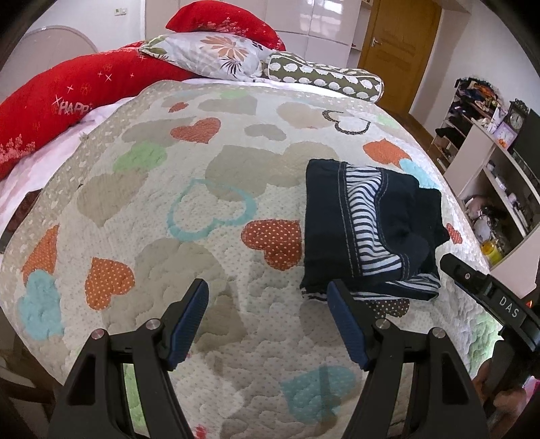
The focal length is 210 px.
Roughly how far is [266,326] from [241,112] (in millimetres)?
380

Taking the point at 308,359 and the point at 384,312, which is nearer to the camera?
the point at 308,359

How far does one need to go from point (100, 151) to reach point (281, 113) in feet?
1.210

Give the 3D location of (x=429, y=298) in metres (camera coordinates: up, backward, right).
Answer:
(-0.078, -0.165, 0.175)

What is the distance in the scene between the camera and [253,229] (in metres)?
0.207

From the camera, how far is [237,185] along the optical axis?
0.799 feet

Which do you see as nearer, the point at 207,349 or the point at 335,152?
the point at 207,349

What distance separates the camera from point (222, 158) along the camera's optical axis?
274mm

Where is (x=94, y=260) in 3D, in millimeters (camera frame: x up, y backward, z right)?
(-35, -158, -181)

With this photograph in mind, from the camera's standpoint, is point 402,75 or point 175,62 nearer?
point 175,62

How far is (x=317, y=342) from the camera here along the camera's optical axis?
14.6cm

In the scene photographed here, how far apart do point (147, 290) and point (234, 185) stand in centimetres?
15.2

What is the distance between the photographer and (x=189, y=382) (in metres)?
0.117

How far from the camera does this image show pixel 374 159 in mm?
313

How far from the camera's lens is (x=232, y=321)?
0.496ft

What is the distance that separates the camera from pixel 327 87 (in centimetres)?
55.6

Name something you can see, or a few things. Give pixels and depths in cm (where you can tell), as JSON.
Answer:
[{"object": "wooden door", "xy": [398, 47]}, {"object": "heart-patterned quilt", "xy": [189, 189], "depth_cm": 23.3}, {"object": "spotted bolster", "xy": [323, 77], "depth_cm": 52.9}, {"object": "dark navy pants", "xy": [371, 229], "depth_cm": 14.4}, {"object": "floral pillow", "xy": [216, 57], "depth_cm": 47.0}]

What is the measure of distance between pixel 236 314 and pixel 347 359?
0.099 meters
